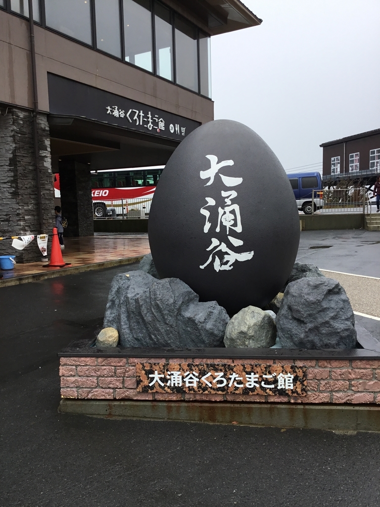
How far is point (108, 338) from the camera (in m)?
2.765
